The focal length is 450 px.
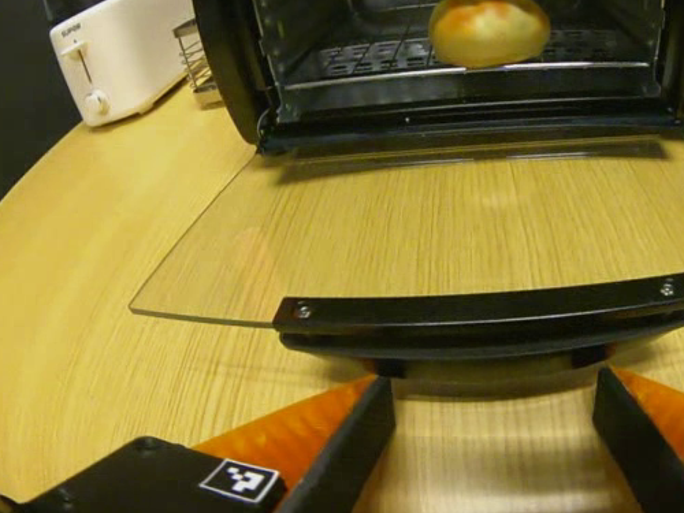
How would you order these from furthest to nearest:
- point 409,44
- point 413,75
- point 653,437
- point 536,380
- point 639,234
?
1. point 409,44
2. point 413,75
3. point 639,234
4. point 536,380
5. point 653,437

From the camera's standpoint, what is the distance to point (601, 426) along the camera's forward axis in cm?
11.7

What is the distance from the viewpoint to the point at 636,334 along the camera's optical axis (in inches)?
4.23

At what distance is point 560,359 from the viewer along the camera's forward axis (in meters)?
0.121

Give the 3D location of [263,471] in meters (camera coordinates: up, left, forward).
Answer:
(-0.056, 0.023, 0.091)

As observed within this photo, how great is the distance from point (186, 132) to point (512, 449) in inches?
14.80

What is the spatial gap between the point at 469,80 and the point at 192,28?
29.2 cm

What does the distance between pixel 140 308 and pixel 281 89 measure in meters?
0.170

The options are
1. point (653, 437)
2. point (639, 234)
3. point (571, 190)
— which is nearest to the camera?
point (653, 437)

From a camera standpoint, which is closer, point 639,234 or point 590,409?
point 590,409

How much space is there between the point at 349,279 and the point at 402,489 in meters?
0.106

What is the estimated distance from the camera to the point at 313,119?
25.7 centimetres

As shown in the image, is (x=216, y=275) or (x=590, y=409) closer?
(x=590, y=409)

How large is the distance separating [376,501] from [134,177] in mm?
326

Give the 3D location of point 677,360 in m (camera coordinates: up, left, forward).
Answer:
(-0.050, -0.117, 0.122)

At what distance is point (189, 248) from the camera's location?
0.827ft

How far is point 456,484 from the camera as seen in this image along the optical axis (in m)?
0.125

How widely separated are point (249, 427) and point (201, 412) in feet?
0.217

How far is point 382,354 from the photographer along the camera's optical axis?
135mm

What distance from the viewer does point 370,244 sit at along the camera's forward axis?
8.38 inches

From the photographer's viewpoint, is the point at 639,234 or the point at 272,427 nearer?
the point at 272,427

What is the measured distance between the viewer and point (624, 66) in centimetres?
18.4

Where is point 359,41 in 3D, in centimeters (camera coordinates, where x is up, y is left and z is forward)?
(18.4, -0.2, 30.2)
